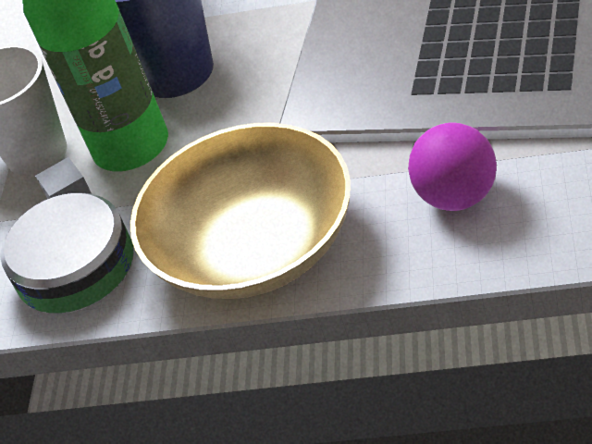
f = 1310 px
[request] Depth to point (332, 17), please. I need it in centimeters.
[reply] 100.8
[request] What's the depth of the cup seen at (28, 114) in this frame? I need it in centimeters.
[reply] 93.4
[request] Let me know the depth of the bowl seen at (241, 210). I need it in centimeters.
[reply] 89.9
